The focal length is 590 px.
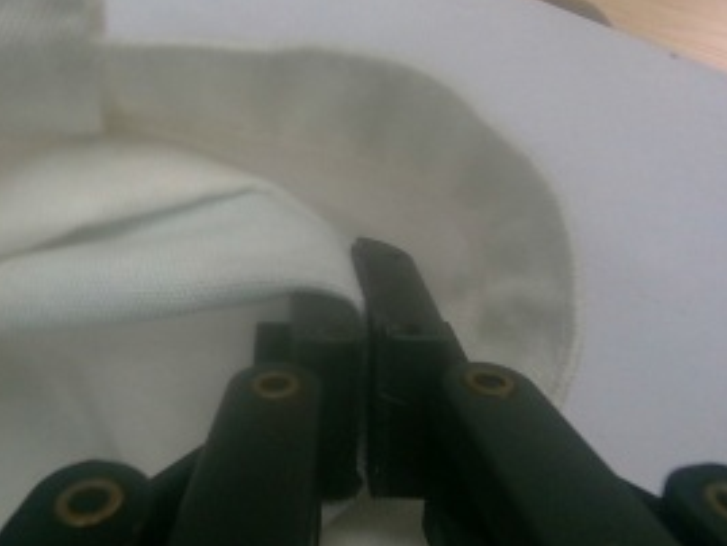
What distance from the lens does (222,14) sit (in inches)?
10.13

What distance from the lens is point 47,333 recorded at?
15.0 cm

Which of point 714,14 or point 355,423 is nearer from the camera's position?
point 355,423

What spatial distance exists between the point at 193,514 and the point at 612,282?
0.174 meters

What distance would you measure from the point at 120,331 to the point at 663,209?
0.181 metres

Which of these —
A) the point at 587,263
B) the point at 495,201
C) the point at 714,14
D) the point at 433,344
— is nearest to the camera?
the point at 433,344

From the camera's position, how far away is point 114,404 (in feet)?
0.479

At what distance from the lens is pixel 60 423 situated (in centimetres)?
14.0

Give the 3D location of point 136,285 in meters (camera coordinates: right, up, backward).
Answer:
(-0.055, -0.003, -0.136)

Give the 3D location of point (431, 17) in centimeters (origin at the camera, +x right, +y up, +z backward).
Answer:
(2.9, 11.2, -25.9)

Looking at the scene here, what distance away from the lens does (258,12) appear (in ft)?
0.848

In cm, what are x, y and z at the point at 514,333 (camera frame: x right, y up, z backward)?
(3.4, -1.4, -14.1)

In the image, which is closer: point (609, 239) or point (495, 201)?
point (495, 201)

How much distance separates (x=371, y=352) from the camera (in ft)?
0.276

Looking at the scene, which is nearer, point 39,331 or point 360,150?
point 39,331

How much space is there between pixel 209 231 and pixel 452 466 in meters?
0.095

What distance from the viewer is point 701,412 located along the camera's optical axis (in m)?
0.178

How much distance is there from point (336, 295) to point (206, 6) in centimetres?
21.9

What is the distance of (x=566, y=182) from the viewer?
216 mm

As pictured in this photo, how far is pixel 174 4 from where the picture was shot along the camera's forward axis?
10.24 inches

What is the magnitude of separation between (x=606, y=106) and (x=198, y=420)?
7.49 inches

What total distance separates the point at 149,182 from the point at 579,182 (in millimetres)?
148

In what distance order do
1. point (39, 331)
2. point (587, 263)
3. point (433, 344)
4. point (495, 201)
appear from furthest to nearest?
point (587, 263) > point (495, 201) > point (39, 331) > point (433, 344)
